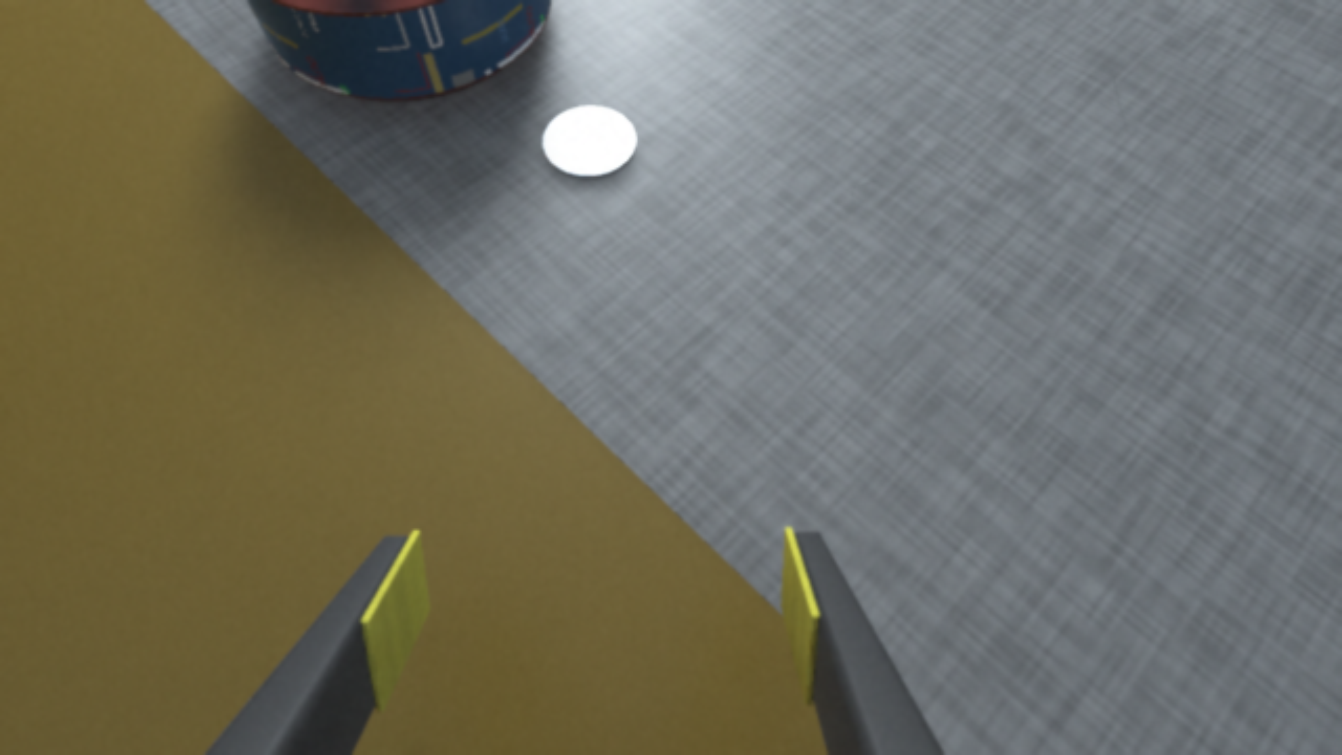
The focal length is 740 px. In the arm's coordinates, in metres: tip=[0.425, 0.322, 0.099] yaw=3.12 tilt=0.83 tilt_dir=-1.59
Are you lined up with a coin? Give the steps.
Coin: at (590, 143)
Going straight down, the gripper lands at: (611, 591)
Offset right in the picture ≈ -0.009 m
Offset up in the picture ≈ 0.119 m
Picture right, in the arm's axes = (cos(yaw), sin(yaw)) = (cos(3.12), sin(3.12)) = (-1.000, 0.022)
Picture up, in the arm's axes = (-sin(yaw), cos(yaw)) = (-0.022, -1.000)
Move = offset right × picture right + offset up × picture up = -0.009 × (-1.000, 0.022) + 0.119 × (-0.022, -1.000) = (0.006, -0.119) m
New position = tip + move = (0.425, 0.322) + (0.006, -0.119) = (0.431, 0.203) m
Length of the move = √(0.006² + (-0.119)²) = 0.119 m
Lined up (within 0.02 m)? 0.119 ≥ 0.02, so no
